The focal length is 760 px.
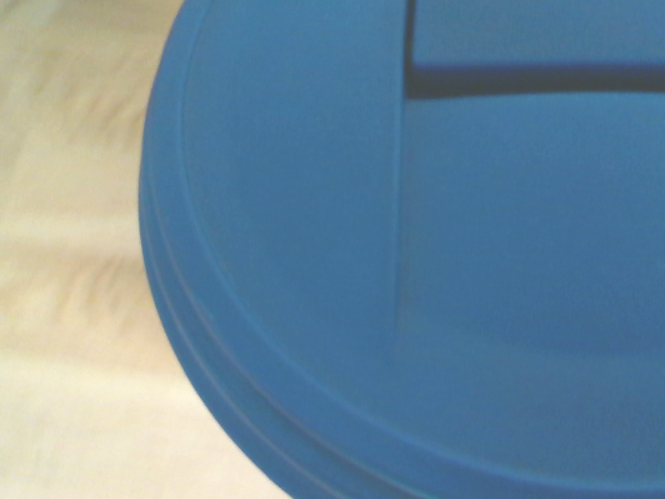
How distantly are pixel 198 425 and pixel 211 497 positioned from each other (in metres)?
0.031

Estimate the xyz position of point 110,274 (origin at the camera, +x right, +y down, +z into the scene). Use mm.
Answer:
(-102, 12, 355)

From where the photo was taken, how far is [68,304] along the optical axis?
1.150 feet

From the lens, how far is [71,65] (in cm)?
37.5

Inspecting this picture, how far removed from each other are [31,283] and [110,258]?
0.036 m

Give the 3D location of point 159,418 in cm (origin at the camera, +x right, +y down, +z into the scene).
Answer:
(-7.7, 7.5, 34.1)

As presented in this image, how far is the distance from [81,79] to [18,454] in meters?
0.176

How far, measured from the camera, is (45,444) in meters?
0.334

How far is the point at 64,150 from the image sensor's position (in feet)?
1.201

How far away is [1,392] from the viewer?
33.8 cm

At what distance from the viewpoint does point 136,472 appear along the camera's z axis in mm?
334

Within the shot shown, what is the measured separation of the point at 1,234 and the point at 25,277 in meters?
0.023

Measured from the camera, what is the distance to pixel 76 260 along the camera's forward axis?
0.355 metres

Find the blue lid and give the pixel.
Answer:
[476, 260]

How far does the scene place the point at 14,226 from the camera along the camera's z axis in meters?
0.357
